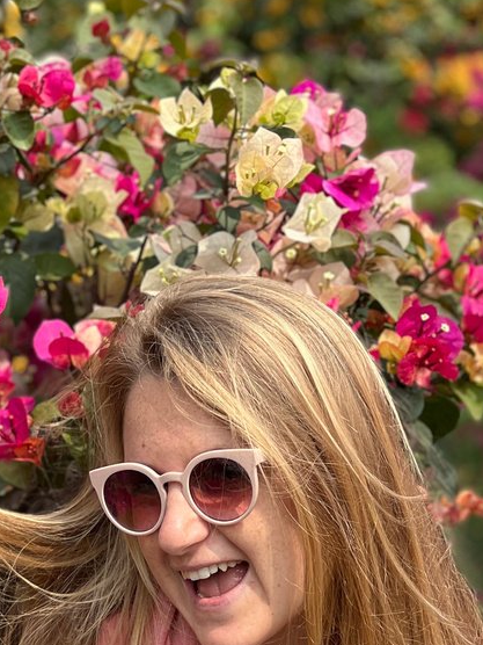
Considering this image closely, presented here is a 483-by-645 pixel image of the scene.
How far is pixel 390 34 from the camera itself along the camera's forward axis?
6265mm

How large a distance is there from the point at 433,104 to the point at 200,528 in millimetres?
5075

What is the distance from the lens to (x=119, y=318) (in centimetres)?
169

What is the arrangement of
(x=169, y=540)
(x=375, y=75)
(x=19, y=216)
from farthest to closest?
(x=375, y=75)
(x=19, y=216)
(x=169, y=540)

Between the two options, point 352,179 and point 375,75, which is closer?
point 352,179

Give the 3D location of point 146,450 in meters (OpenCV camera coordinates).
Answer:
(-0.09, 0.12, 1.54)

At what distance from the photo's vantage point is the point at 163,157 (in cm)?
181

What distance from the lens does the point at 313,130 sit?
177cm

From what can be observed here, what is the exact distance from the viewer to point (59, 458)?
1759mm

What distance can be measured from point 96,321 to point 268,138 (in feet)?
0.88

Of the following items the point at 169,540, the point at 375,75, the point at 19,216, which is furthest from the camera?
the point at 375,75

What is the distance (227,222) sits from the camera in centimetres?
172

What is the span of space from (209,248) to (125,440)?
221mm

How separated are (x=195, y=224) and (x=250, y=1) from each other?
4.67m

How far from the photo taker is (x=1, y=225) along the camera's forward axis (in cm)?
174

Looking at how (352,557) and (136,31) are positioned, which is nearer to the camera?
(352,557)

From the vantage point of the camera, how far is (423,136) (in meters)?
6.70

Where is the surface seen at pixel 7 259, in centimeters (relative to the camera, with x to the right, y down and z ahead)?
(-26, -7, 176)

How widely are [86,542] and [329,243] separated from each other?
411mm

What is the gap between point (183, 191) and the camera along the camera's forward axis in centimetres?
182

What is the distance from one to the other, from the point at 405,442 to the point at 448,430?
0.81 feet

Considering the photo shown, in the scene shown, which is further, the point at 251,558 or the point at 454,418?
the point at 454,418

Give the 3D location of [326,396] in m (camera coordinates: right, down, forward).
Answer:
(0.08, 0.07, 1.52)
